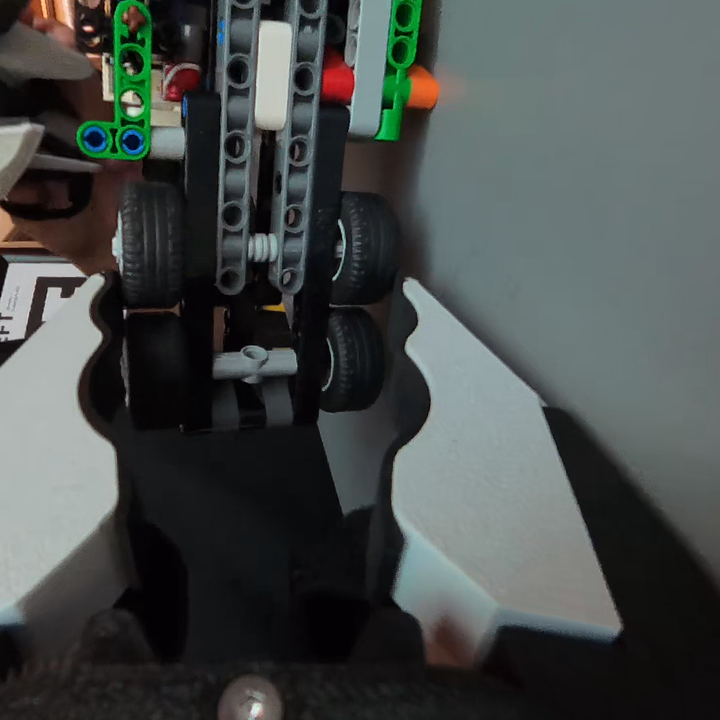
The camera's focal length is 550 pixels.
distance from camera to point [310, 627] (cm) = 22
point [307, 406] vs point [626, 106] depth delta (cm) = 7
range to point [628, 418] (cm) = 9
